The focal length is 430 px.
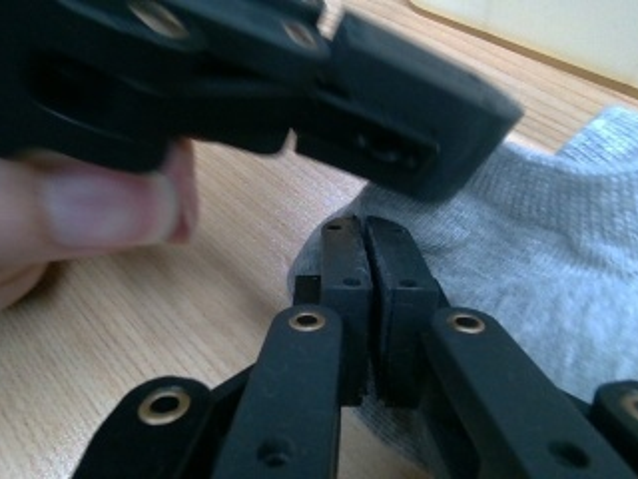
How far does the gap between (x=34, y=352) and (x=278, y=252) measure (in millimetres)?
72

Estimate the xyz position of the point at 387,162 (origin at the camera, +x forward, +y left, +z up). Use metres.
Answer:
(0.070, -0.011, 0.012)

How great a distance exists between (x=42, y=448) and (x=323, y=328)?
0.080 m

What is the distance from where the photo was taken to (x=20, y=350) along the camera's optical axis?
0.120 meters

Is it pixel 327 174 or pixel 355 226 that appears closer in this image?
pixel 355 226

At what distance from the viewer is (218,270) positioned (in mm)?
129

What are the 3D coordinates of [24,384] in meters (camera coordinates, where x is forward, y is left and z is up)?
(0.114, 0.077, -0.038)

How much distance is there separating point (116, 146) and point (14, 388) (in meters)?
0.103

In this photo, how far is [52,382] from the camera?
0.114 meters

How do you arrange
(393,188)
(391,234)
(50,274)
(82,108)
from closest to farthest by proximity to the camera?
(82,108)
(393,188)
(391,234)
(50,274)

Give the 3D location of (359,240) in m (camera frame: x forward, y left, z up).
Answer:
(0.105, -0.010, 0.000)

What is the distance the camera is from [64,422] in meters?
0.108

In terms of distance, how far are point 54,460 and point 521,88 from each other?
0.607 feet

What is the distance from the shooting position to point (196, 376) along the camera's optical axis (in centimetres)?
11.1

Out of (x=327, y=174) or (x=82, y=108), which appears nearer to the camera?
(x=82, y=108)

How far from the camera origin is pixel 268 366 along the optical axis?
0.225 ft

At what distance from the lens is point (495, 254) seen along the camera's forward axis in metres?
0.119

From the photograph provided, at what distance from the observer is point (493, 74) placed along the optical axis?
0.544ft

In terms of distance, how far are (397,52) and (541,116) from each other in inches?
4.43

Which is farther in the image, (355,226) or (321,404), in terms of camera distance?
(355,226)

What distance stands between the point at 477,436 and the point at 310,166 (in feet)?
0.344

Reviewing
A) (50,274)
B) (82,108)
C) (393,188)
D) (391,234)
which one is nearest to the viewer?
(82,108)

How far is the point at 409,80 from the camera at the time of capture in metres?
0.062
